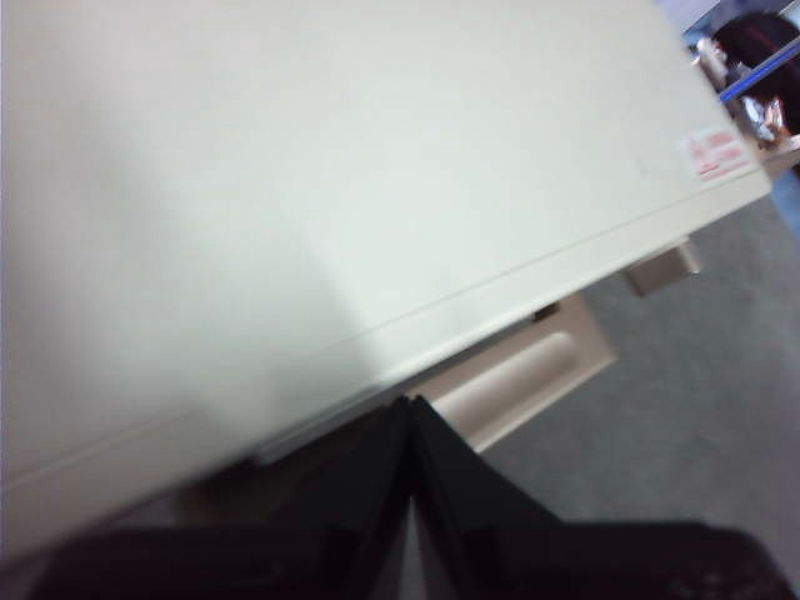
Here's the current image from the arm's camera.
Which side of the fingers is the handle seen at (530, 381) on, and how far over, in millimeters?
It comes to 36mm to the right.
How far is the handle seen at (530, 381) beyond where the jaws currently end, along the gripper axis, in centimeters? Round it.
It's 4cm.
